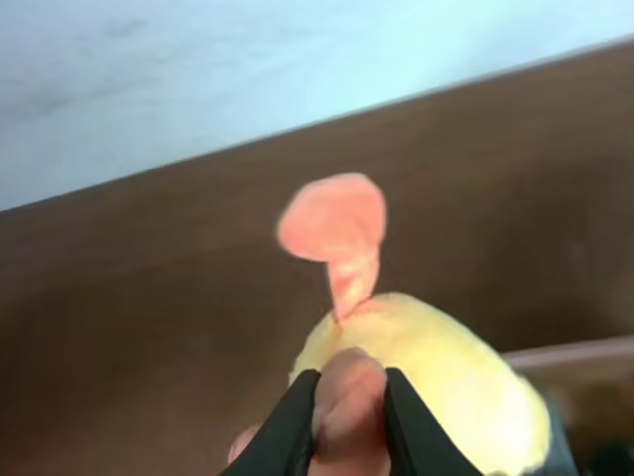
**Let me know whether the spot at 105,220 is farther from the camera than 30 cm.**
yes

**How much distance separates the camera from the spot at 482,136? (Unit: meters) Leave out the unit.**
0.448

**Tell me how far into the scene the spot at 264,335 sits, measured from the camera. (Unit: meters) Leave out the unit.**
0.403

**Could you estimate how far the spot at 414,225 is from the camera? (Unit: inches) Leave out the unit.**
16.4

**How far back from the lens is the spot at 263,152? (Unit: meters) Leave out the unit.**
0.536

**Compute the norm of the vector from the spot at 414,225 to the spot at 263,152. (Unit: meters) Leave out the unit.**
0.220

